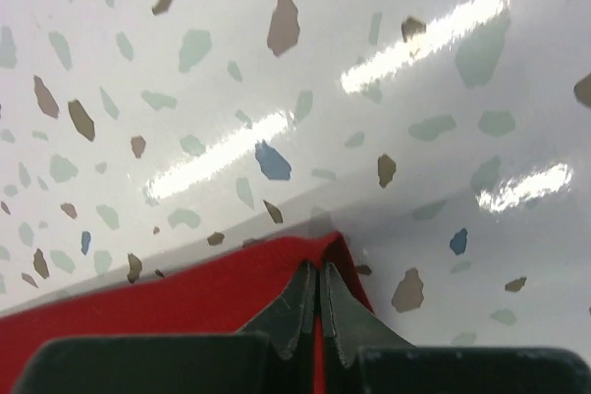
[request] What lateral offset separates the red cloth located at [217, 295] from the gripper's fingertips (millimetres)?
[reply] left: 48 mm
[request] How far should I advance the hand so its fingertips are level with the red cloth (millimetres)?
[reply] 9 mm
